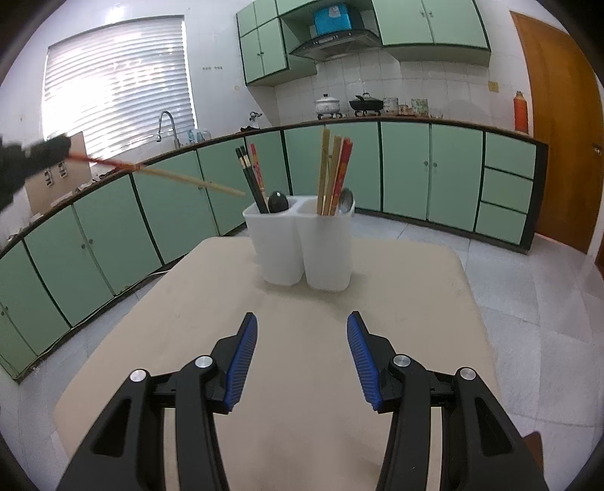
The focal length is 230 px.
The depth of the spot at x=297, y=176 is 205.3cm.
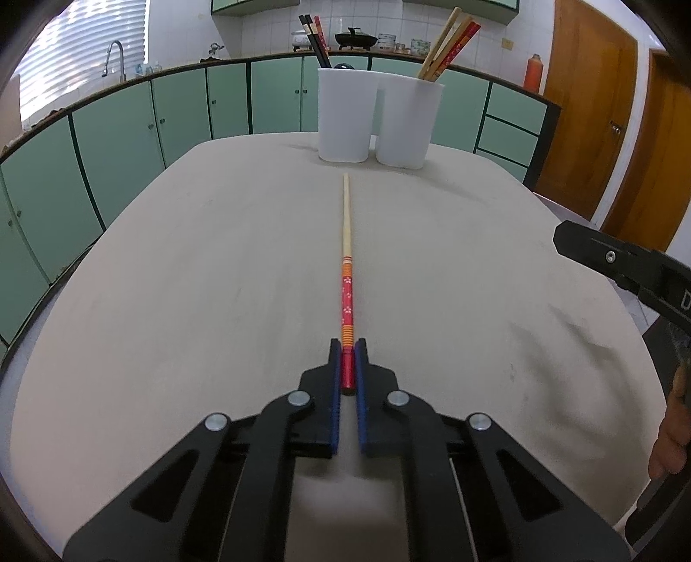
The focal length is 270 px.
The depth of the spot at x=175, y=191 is 24.5cm.
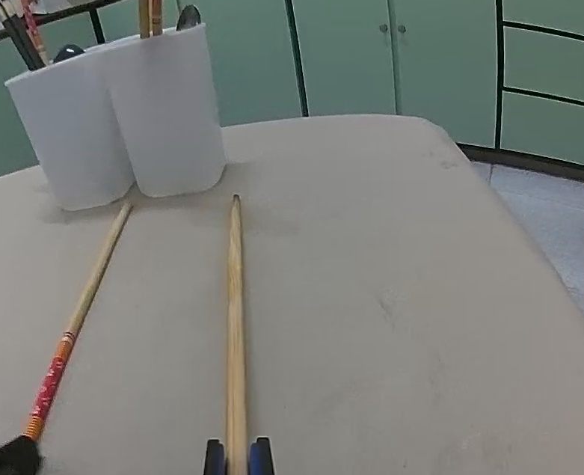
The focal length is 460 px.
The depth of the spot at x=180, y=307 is 21.4cm.
